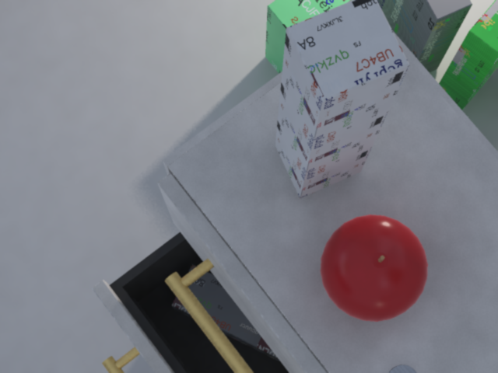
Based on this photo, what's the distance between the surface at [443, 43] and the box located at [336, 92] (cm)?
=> 65.5 centimeters
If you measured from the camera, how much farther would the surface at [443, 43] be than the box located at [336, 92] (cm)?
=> 62.0 centimeters
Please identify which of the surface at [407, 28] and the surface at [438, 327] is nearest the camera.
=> the surface at [438, 327]
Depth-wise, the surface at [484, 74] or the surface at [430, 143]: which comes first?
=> the surface at [430, 143]
